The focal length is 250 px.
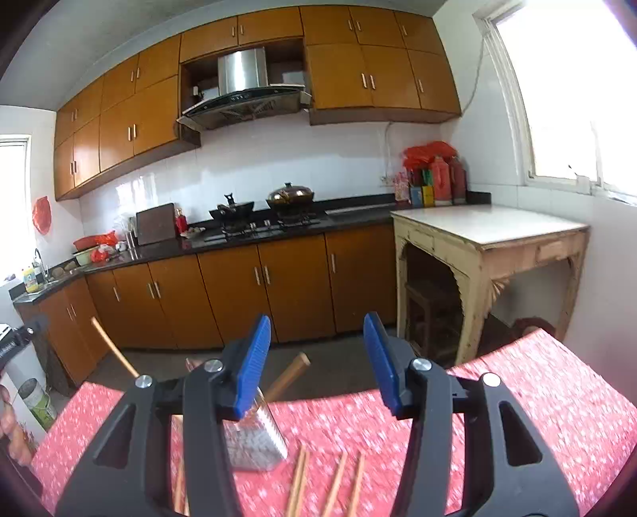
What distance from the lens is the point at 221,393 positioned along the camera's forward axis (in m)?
0.068

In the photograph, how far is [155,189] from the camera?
5.248 feet

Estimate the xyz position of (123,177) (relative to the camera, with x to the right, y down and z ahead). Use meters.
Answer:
(-1.687, -0.709, 1.536)

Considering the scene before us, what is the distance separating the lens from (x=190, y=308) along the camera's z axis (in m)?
1.323

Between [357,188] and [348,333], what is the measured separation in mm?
1021

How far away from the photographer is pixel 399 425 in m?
0.291

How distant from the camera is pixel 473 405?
5.9 centimetres

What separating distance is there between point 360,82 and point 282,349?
5.690 ft

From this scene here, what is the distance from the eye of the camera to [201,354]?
1.421m

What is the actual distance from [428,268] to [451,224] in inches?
21.86

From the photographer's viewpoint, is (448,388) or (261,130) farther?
(261,130)

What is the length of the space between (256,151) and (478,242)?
155.3 cm

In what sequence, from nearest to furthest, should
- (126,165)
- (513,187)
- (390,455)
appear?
1. (390,455)
2. (513,187)
3. (126,165)

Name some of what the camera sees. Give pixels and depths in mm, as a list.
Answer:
- metal holder (255, 446): 224 mm

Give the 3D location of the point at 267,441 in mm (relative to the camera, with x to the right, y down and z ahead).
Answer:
(-60, 219, 231)

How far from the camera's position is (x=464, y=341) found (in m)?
0.648

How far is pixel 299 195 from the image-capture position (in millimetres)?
1391

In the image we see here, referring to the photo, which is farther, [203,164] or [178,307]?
[203,164]
